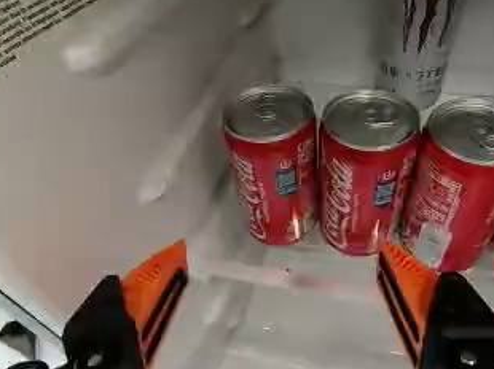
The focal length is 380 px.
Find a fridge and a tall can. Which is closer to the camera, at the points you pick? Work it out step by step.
Fridge: pixel (5, 40), depth ≈ 12.8 cm
Tall can: pixel (271, 120), depth ≈ 22.1 cm
Depths: 12.8 < 22.1
Closer: fridge
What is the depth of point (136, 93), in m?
0.200
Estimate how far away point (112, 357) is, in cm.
11.9
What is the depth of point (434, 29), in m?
0.312
